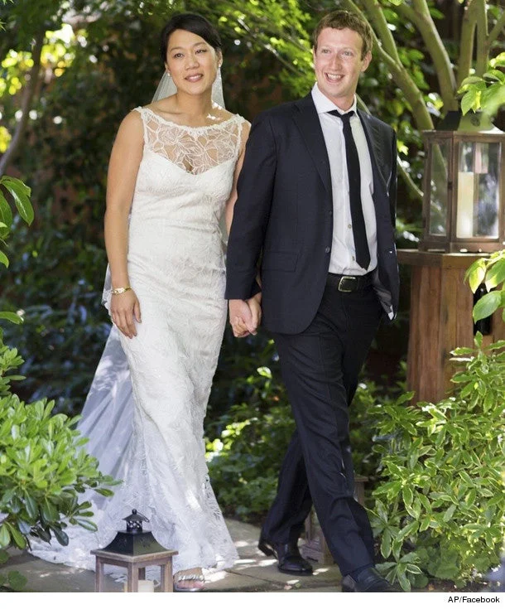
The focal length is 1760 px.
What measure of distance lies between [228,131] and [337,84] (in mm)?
642

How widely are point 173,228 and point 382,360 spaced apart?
5280mm

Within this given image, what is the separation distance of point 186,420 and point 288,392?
0.39 metres

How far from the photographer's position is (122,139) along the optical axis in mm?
6118

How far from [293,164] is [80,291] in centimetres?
623

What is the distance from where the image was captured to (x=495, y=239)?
6.66 metres

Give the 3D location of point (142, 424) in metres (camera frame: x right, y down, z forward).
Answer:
(-0.39, 0.42, 6.24)

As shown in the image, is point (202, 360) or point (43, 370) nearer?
point (202, 360)

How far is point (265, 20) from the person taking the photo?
7968 mm

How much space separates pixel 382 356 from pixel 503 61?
234 inches

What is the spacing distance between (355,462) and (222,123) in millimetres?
2510

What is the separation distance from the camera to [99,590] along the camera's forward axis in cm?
511

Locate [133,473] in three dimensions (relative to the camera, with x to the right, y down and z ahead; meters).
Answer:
(-0.44, 0.62, 6.48)

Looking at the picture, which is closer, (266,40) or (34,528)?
(34,528)

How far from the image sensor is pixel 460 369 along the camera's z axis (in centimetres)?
666

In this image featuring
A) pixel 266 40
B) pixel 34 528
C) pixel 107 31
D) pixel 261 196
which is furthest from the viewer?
pixel 107 31

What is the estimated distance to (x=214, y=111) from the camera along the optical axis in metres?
6.42

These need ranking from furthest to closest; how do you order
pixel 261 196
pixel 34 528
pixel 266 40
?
pixel 266 40, pixel 261 196, pixel 34 528

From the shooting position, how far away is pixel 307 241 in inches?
226

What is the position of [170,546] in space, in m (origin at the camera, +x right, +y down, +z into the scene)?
(-0.28, 0.83, 6.08)

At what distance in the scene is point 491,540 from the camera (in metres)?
5.80

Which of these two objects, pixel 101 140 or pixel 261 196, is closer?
pixel 261 196

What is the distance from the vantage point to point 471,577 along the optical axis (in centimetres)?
612
